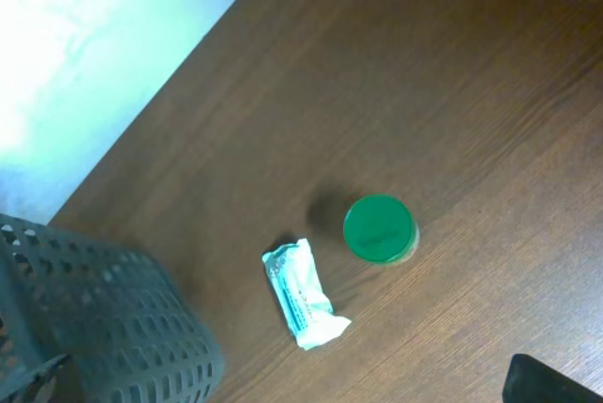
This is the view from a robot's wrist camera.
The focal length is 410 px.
In this picture, the green-lidded jar is left of the gripper or right? Reply in plain English. -> Right for the green-lidded jar.
30 in forward along the gripper axis — would that still leave it short of the green-lidded jar? -> Nope
